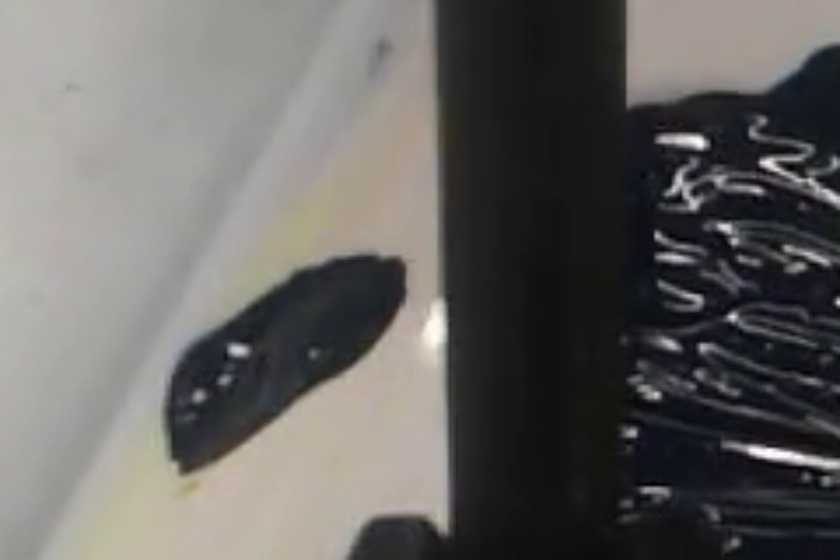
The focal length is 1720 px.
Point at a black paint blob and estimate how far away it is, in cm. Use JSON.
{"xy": [323, 316], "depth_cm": 15.1}
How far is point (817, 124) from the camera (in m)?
0.15
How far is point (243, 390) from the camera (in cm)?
15.0
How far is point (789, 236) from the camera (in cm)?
15.1
